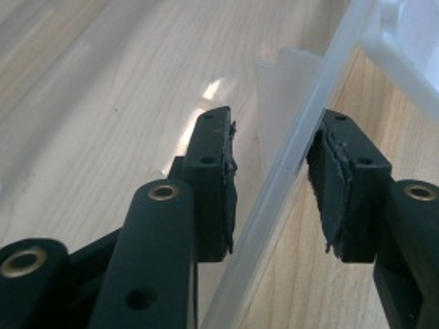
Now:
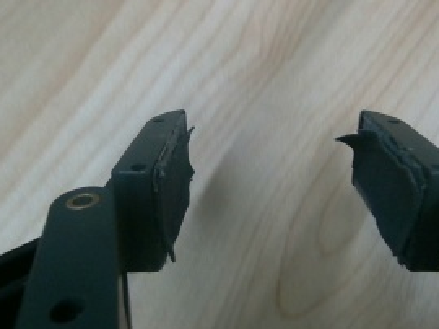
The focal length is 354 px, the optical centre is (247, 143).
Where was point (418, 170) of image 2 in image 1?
on the gripper
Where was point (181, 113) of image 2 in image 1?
on the gripper
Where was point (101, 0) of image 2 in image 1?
out of view
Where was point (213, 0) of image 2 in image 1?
out of view
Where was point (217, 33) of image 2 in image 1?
out of view
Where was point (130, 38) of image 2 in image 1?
out of view
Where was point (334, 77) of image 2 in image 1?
out of view
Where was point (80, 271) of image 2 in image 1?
on the gripper
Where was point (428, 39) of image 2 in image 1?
out of view
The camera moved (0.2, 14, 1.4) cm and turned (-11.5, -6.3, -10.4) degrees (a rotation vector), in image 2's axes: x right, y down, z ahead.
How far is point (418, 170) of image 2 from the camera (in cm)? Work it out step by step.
In image 1: it moves with the camera, so can't triangulate
Depth ≈ 7.3 cm
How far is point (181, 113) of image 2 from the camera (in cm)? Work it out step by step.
In image 1: it moves with the camera, so can't triangulate
Depth ≈ 9.9 cm
